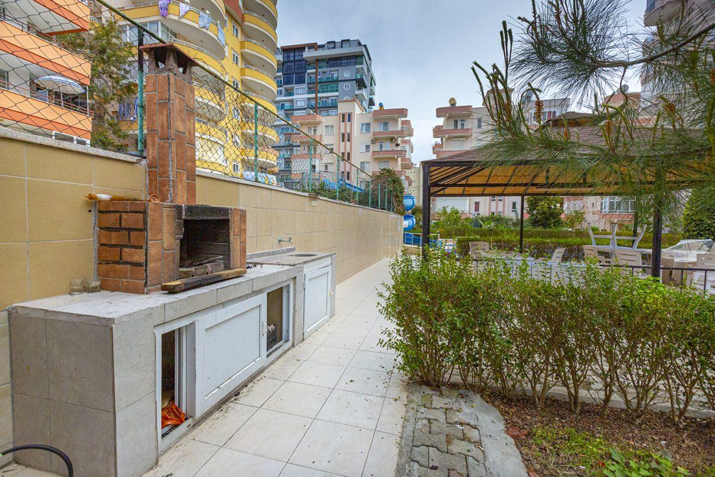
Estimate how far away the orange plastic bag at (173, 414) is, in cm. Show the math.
Edges: (172, 401), (172, 426)
Actual size ≈ 15.9 cm
Size in pixels = 426 − 401 = 25 px
Focal length ≈ 300 px
Depth = focal length × actual size ÷ size in pixels = 300 × 15.9 ÷ 25 = 190.8 cm
